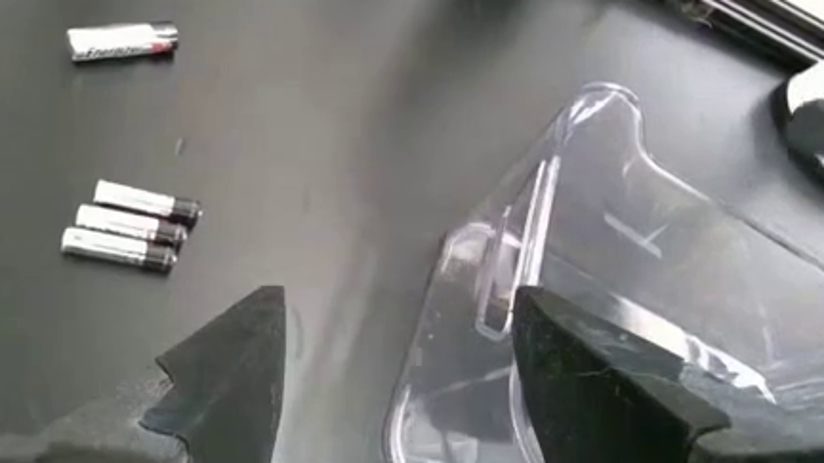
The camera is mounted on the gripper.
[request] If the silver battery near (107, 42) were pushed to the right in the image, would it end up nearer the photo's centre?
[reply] yes
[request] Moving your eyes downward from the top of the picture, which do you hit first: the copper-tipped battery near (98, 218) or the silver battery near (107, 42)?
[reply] the silver battery
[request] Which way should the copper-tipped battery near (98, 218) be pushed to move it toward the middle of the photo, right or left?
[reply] right
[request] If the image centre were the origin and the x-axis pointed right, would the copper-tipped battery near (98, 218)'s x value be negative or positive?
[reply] negative
